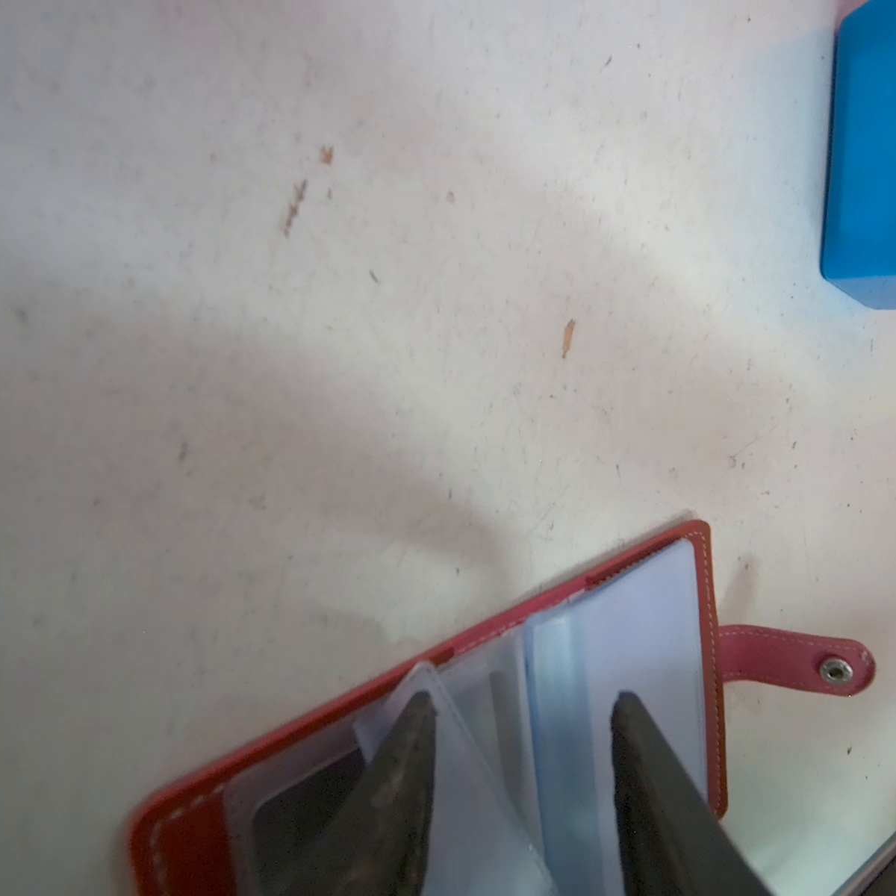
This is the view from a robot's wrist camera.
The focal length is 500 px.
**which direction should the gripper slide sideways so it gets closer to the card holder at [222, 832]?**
left

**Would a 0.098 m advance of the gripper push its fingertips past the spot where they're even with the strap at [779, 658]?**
yes

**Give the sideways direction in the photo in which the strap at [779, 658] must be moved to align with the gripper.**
left

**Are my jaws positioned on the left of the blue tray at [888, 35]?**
yes

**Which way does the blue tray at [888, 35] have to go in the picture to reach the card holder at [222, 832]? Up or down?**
down

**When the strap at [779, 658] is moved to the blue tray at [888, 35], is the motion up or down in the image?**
up

